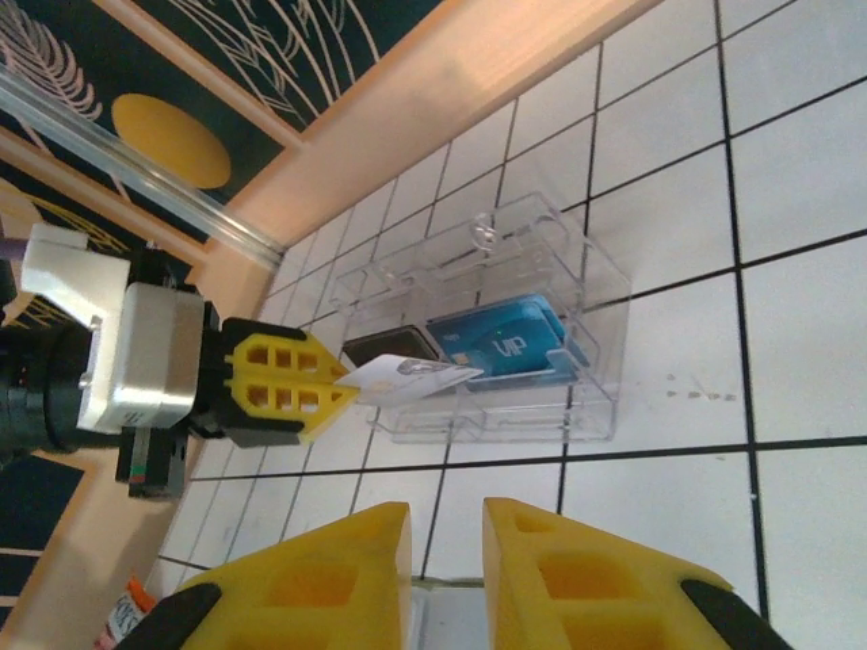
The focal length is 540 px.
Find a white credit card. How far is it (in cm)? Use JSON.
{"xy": [393, 379], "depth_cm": 25.3}
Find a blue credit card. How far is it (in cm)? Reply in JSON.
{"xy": [507, 337], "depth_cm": 30.4}
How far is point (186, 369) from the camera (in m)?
0.173
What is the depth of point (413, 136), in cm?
68.4
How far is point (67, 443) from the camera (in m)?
0.231
